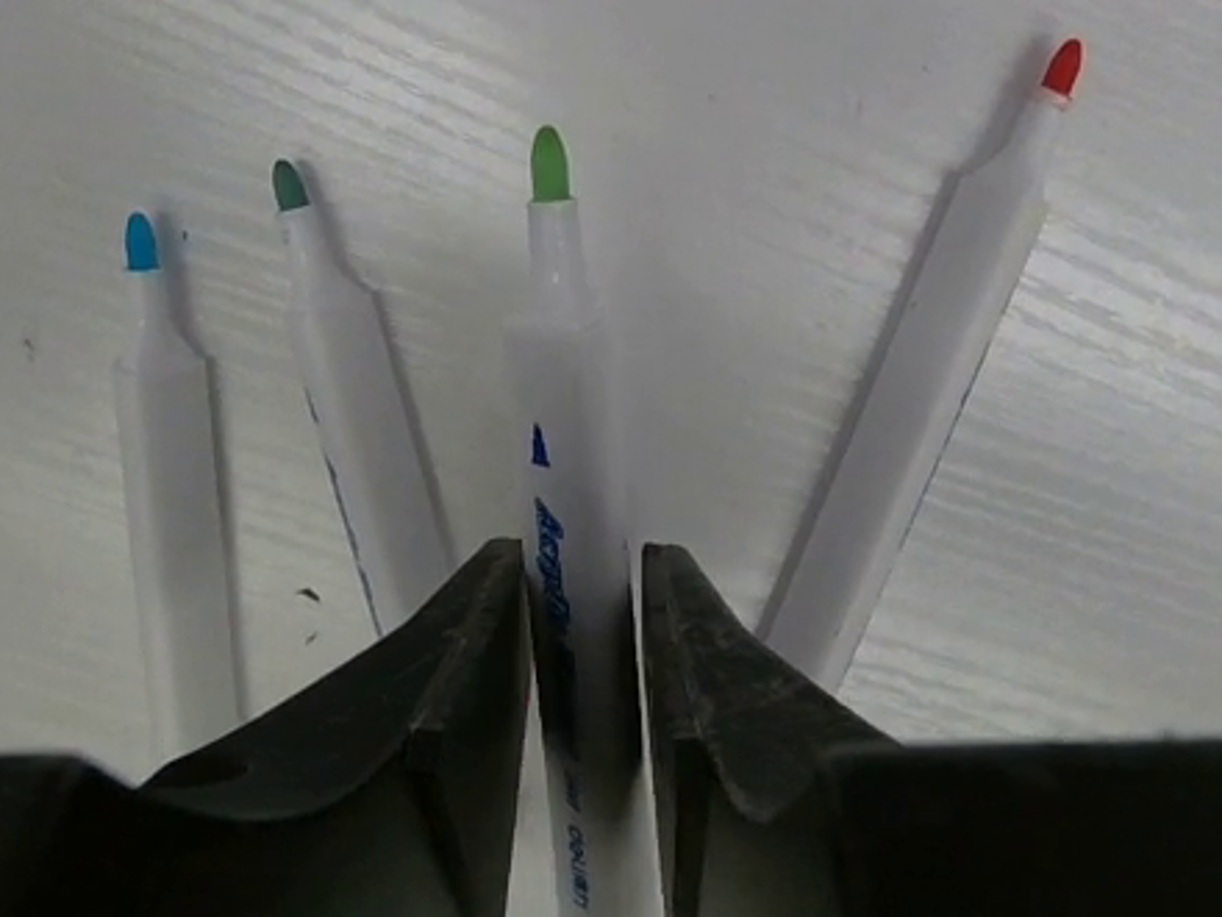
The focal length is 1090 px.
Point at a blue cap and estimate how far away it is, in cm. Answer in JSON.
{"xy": [140, 240], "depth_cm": 14.7}
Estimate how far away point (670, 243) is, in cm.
14.9
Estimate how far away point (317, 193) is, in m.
0.15
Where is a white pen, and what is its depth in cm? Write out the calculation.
Pixel: (892, 434)
Edge pixels: (888, 335), (977, 374)
Apparent span = sqrt((977 - 888)**2 + (374 - 335)**2) = 97 px
Physical span ~ 1.4 cm
Depth = focal length * physical span / apparent span = 1090 * 1.4 / 97 = 15.7 cm
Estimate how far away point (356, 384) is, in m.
0.15
